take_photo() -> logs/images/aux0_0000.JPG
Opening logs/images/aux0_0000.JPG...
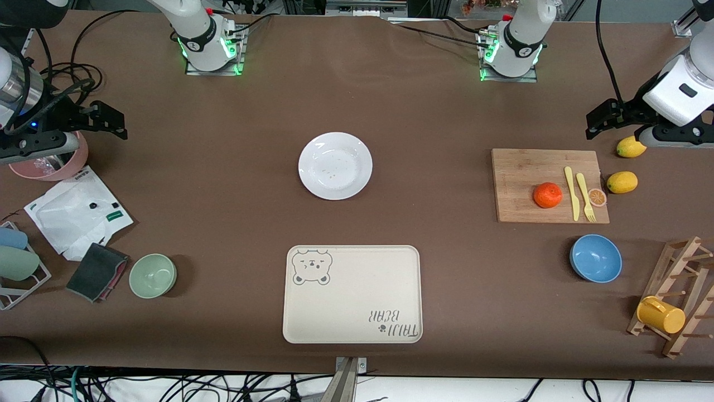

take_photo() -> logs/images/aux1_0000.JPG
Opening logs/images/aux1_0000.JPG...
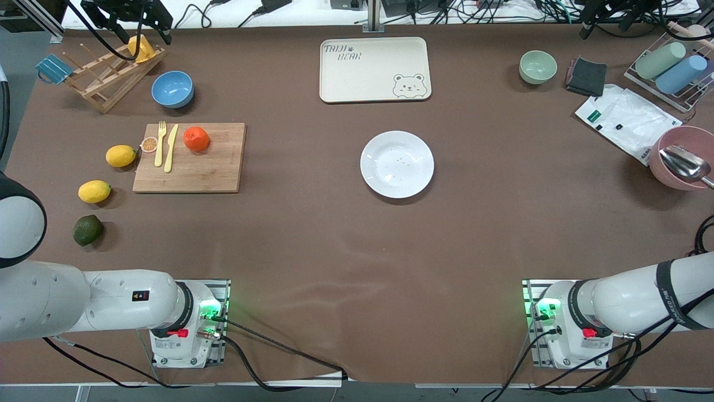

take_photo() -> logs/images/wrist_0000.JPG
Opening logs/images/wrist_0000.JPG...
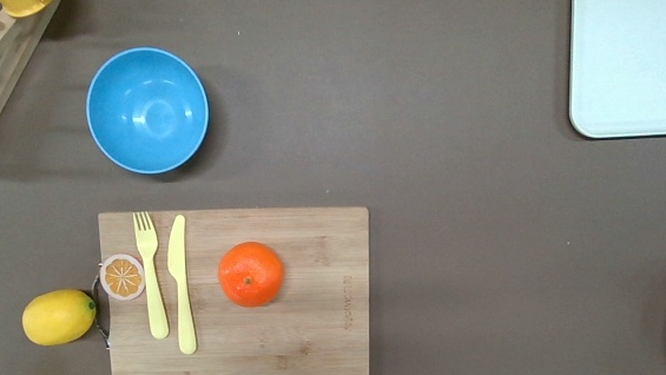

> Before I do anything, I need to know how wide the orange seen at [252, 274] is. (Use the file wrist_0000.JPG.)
About 7.5 cm across.
